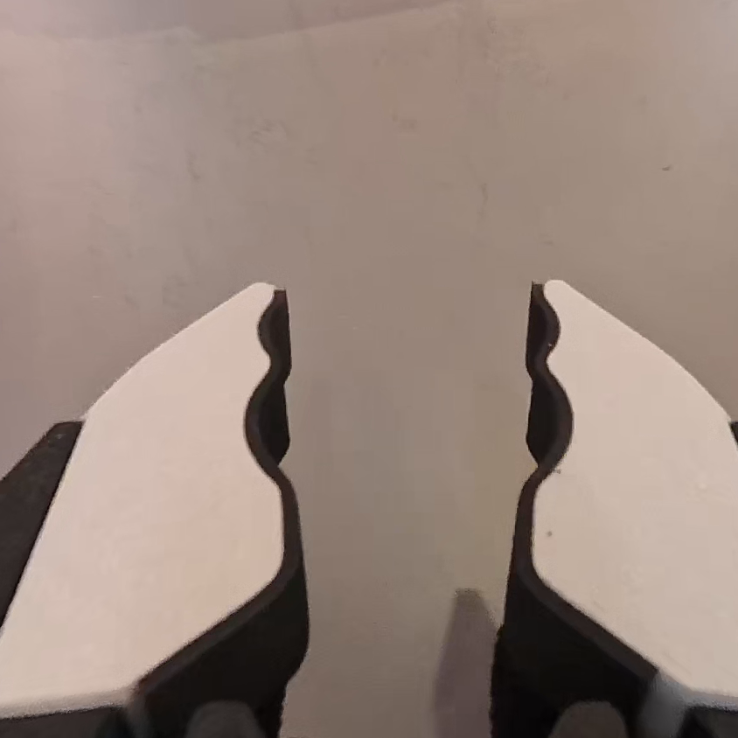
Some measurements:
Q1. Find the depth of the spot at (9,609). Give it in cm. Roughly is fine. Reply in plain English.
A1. The range from the camera to the spot at (9,609) is 7 cm.

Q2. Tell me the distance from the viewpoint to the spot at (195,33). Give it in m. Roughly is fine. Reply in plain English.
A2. The distance between the lens and the spot at (195,33) is 0.34 m.

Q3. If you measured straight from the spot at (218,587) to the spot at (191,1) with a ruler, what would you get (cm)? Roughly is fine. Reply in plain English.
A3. A string stretched from the spot at (218,587) to the spot at (191,1) would measure 36 cm.

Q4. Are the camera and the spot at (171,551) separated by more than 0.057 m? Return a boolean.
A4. True

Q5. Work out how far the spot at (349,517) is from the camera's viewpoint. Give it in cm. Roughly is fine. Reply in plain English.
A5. Relative to the camera, the spot at (349,517) sits at a depth of 20 cm.

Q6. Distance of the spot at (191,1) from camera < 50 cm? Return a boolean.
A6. True

